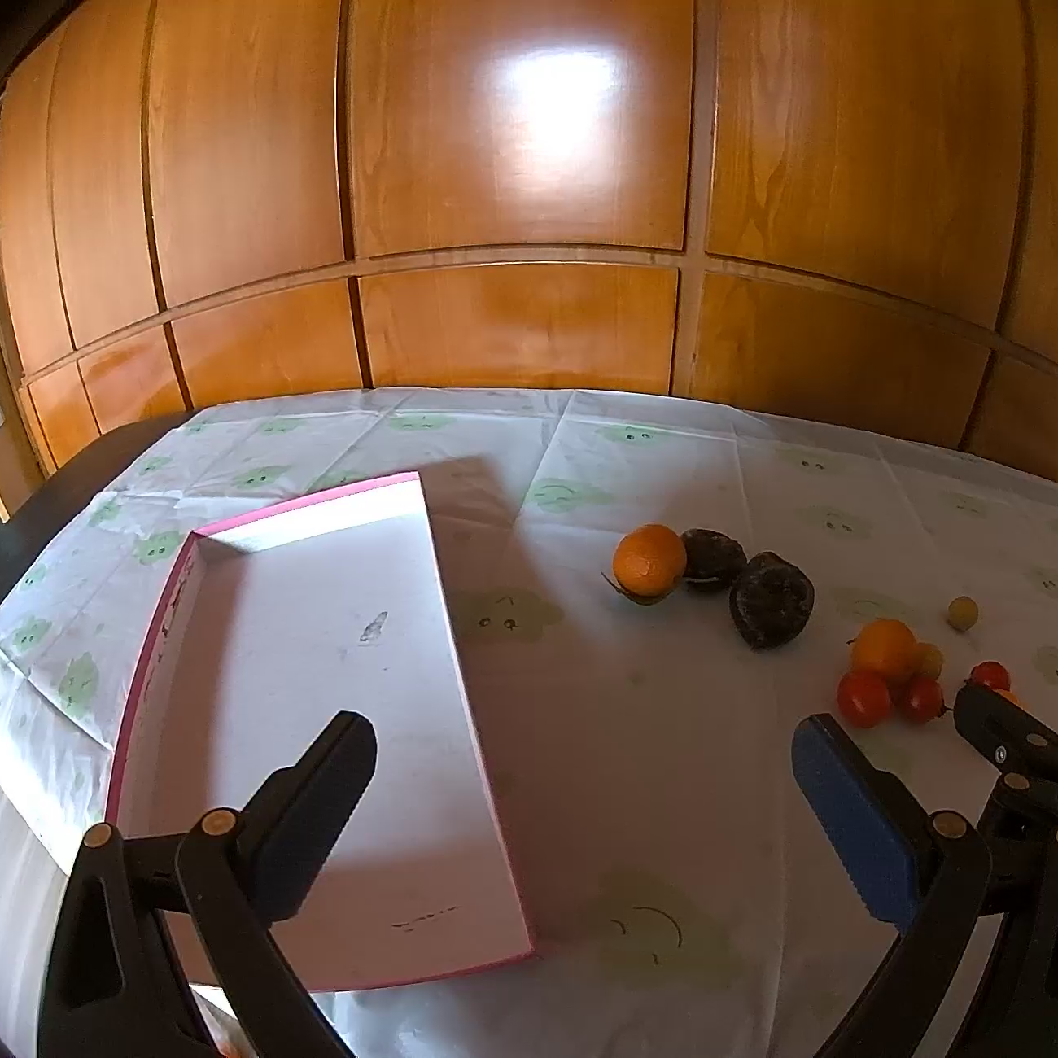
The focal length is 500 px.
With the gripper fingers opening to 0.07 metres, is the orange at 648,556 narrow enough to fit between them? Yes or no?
yes
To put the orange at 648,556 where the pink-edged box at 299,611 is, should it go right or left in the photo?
left
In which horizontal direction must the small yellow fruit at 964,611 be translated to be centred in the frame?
left
